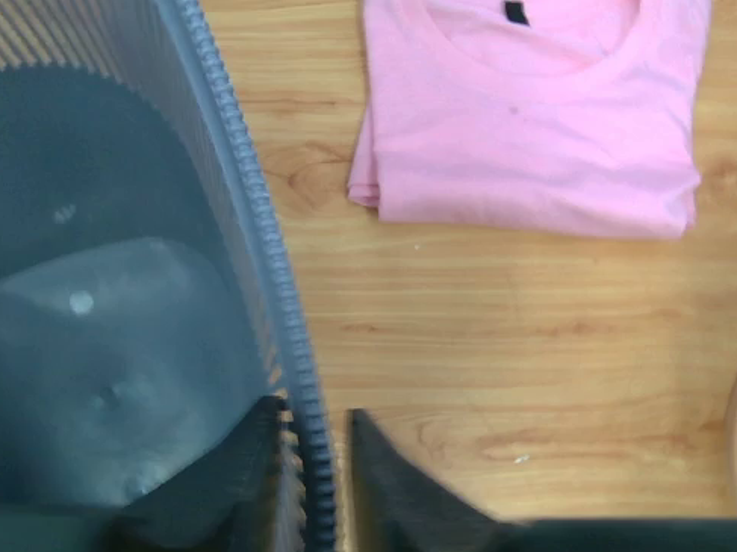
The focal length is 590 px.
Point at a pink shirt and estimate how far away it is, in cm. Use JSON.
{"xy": [553, 123], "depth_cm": 40.1}
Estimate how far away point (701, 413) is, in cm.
40.4
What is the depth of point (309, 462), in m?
0.12
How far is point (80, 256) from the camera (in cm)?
25.6
